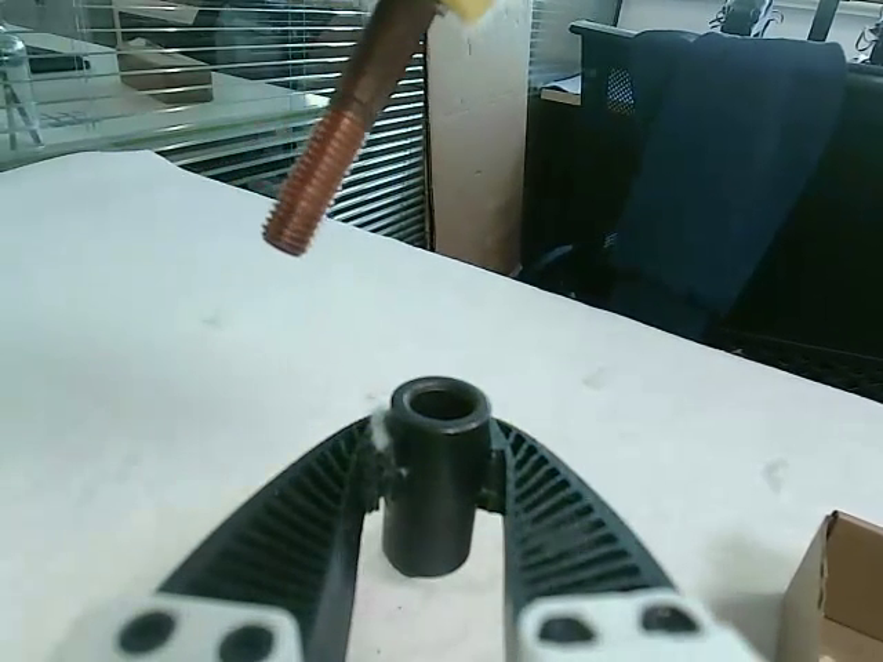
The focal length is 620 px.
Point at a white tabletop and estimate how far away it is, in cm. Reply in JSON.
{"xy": [153, 333], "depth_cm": 40.4}
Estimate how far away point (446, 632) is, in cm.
23.7
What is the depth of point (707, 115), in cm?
45.3
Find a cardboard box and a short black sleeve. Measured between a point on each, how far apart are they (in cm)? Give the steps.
Cardboard box: at (838, 597), depth ≈ 24.9 cm
Short black sleeve: at (439, 483), depth ≈ 11.7 cm
Offset in the image plane ≈ 17.5 cm
Depth offset = 24.9 − 11.7 = 13.2 cm
Total distance = √(offset in the image plane² + depth offset²) = √(17.5² + 13.2²) = 21.9 cm
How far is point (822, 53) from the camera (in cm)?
42.1
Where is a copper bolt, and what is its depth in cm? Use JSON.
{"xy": [338, 131], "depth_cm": 10.8}
